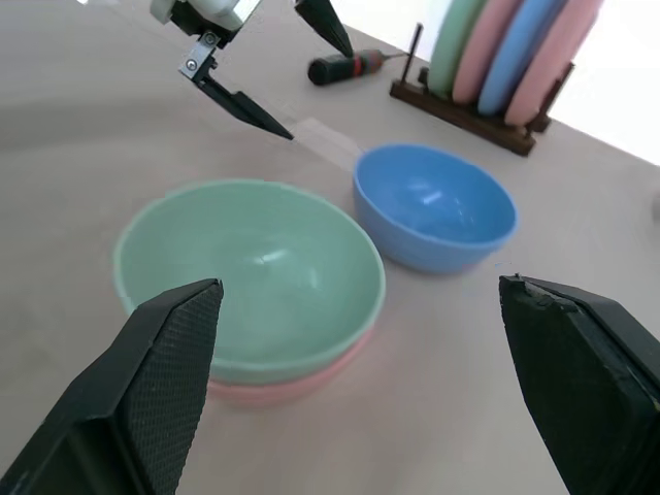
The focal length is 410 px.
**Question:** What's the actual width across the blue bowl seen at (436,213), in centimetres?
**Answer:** Around 11.9 cm across.

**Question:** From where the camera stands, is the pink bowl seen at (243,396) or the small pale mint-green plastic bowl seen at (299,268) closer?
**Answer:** Should be the pink bowl.

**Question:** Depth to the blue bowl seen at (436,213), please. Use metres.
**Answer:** Roughly 0.366 m from the viewpoint.

